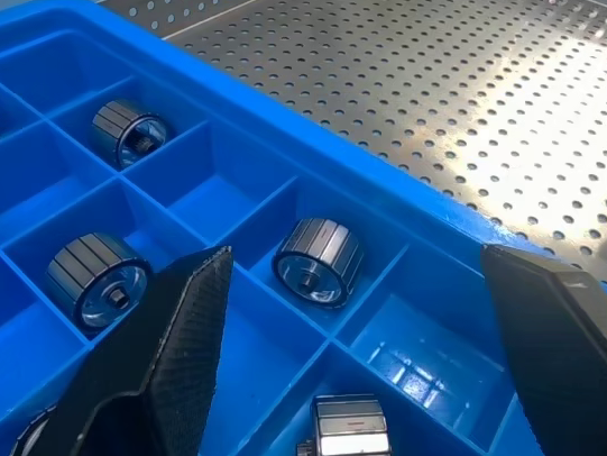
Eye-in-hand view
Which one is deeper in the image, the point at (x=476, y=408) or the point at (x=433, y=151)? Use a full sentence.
In this photo, of the point at (x=433, y=151) and the point at (x=476, y=408), the more distant one is the point at (x=433, y=151).
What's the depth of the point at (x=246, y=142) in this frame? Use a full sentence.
The distance between the lens and the point at (x=246, y=142) is 0.200 m.
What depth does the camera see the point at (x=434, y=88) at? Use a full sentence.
From the look of it, the point at (x=434, y=88) is 0.316 m from the camera.
